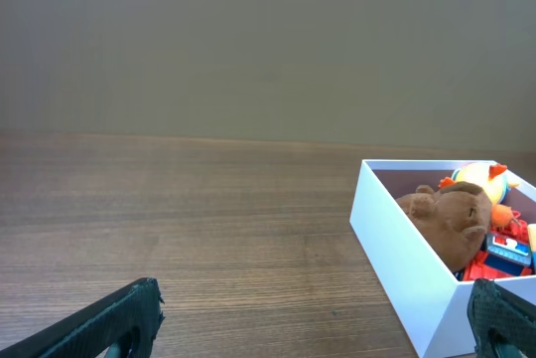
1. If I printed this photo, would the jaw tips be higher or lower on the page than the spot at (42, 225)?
Lower
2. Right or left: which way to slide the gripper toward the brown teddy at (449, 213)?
Right
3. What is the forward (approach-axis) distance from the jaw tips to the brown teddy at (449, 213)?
Roughly 0.189 meters
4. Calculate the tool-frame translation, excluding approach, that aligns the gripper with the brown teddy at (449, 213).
0.126 meters to the right and 0.090 meters down
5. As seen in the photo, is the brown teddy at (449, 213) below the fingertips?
No
